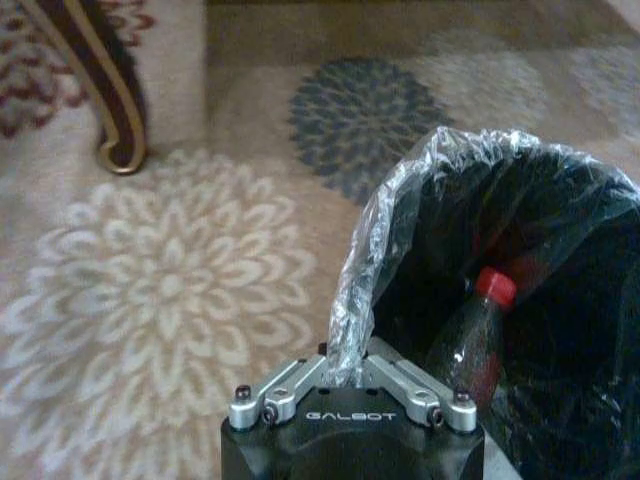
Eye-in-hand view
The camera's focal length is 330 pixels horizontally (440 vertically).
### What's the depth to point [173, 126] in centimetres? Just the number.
63.0

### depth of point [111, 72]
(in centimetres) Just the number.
45.8

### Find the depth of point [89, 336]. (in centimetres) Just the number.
44.6

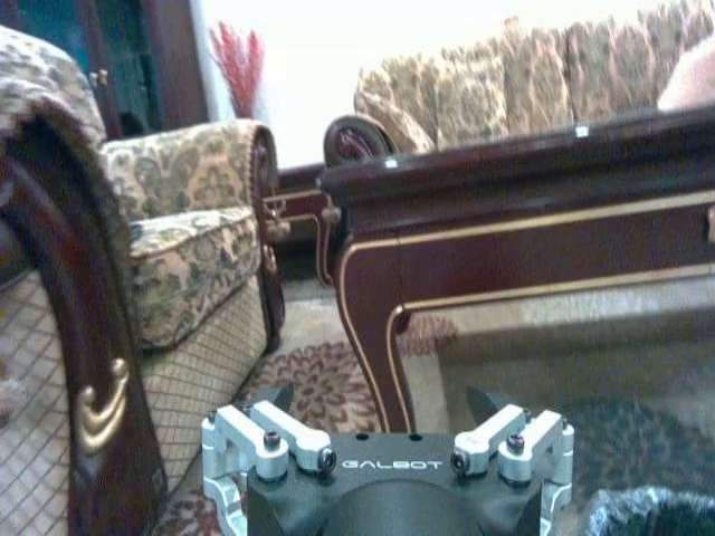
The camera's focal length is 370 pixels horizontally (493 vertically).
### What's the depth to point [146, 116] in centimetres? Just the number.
236.4

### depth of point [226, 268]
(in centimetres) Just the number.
91.3

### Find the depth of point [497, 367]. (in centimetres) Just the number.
106.3

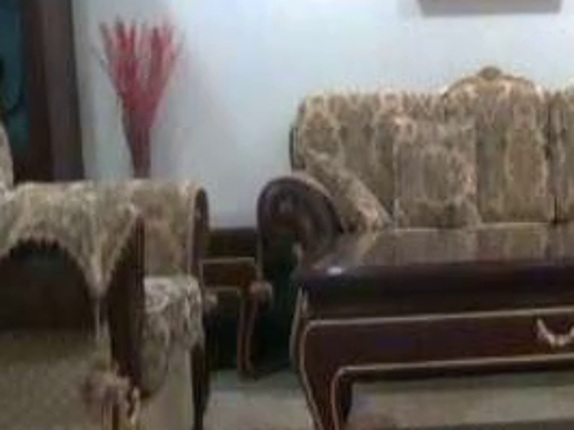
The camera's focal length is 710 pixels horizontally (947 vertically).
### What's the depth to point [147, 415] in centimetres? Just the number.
181.7

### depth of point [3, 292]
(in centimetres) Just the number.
143.7

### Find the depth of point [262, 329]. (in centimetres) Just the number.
295.7

